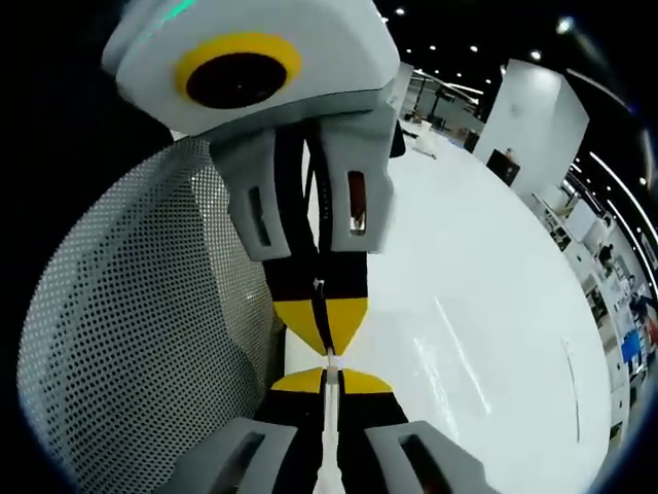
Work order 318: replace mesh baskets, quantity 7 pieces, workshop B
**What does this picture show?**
It shows a close-up, wide-angle view of a gripper over a white surface beside a grey perforated object, in a large indoor workspace.

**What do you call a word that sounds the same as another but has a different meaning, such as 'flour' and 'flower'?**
It is called a homophone.

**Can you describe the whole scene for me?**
A gripper with grey, black and yellow parts is seen up close through a wide-angle lens, above a large white surface. A grey perforated container or mesh-like object is on the left. Behind them is a big indoor room with a white pillar, cluttered work areas and a dark ceiling with bright lights.

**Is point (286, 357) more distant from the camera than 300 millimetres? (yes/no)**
no

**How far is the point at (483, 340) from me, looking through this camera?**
The point at (483, 340) sits about 228 millimetres away.

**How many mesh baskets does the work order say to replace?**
The work order says to replace 7 pieces.

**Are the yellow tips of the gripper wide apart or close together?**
The yellow tips are close together.

